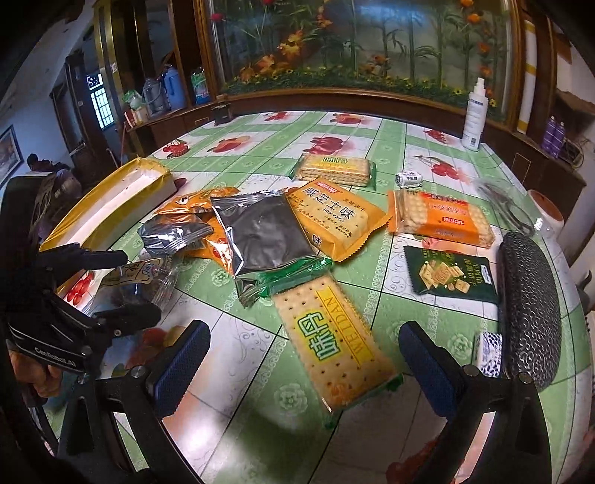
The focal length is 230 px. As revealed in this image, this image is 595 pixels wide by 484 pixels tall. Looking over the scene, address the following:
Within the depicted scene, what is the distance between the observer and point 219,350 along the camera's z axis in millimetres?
146

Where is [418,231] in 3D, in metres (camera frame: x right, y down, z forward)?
(0.110, -0.024, 0.199)

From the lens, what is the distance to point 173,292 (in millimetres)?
182

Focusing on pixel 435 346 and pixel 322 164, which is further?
pixel 322 164

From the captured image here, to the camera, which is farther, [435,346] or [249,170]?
[249,170]

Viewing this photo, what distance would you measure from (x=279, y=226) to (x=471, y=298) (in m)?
0.170

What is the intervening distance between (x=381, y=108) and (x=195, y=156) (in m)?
0.991

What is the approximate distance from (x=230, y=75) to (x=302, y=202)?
1515mm

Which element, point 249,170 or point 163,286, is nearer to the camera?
point 163,286

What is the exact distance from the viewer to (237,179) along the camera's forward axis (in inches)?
11.91

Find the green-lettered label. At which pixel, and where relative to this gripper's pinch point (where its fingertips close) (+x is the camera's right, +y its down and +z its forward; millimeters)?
[335,343], offset (17, 14, -2)

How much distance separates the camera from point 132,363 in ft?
0.444

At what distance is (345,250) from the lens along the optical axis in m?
0.185

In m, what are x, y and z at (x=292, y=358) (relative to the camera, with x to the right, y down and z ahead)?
(-0.007, 0.067, 0.141)

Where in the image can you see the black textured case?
[528,302]

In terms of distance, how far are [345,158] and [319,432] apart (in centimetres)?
29.4

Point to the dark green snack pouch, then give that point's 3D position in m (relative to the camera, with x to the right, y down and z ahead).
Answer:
[450, 276], at (0.120, 0.016, 0.160)

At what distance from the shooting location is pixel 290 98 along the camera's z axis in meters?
1.057

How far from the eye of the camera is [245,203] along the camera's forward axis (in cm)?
18.7

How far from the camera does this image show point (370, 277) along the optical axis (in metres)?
0.179
